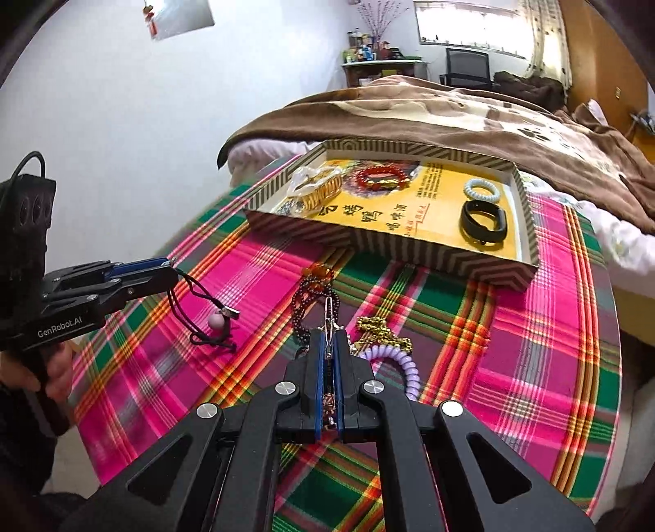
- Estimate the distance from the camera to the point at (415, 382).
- ~5.9 in
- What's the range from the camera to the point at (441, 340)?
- ~6.8 in
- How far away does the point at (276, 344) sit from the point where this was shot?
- ~7.8 in
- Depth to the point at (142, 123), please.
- ~33.5 in
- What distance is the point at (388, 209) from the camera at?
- ~11.2 in
